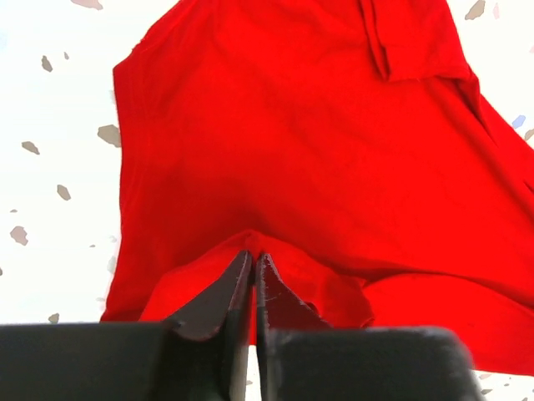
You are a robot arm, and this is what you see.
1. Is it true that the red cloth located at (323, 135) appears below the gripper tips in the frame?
no
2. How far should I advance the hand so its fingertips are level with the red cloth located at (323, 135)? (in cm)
14.1 cm
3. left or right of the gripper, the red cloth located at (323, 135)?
right
